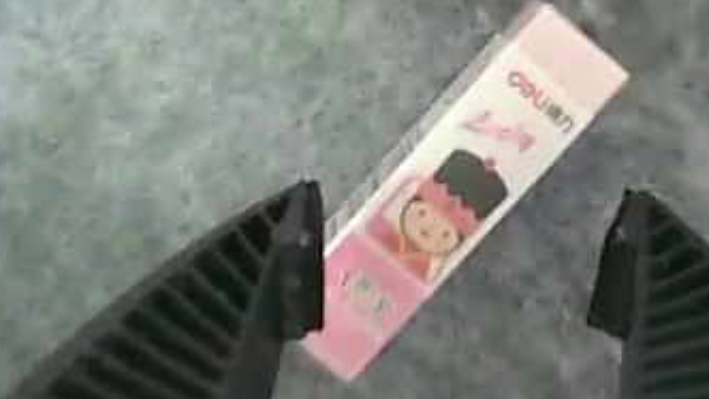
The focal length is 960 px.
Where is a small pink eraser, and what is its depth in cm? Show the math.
Location: (492, 137)
Endpoints: (301, 344), (584, 33)
Size in pixels = √((584 − 301)² + (344 − 33)²) = 420 px
Physical size ≈ 5.8 cm
Distance = focal length × physical size / size in pixels = 960 × 5.8 / 420 = 13.3 cm
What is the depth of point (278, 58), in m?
0.15
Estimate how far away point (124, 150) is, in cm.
14.6
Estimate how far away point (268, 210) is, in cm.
12.5
